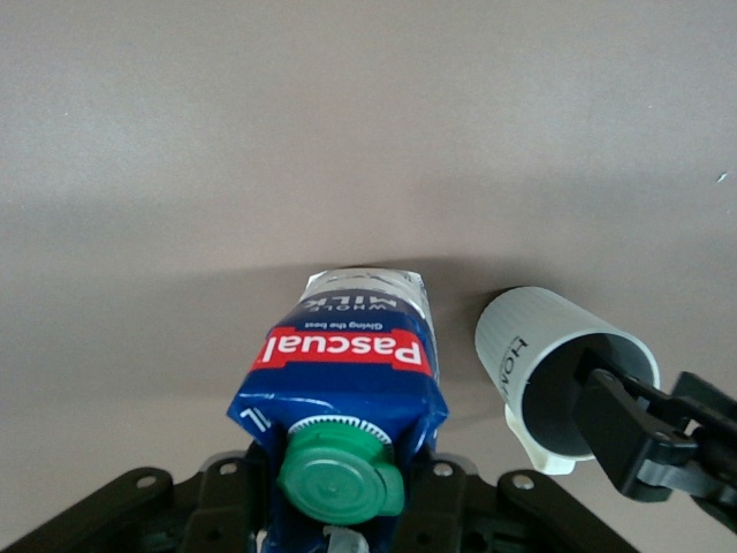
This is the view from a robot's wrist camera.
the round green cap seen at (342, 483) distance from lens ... 12.0 centimetres
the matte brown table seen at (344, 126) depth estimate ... 29.5 centimetres
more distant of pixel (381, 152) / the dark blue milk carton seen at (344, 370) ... pixel (381, 152)
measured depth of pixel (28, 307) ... 31.7 centimetres
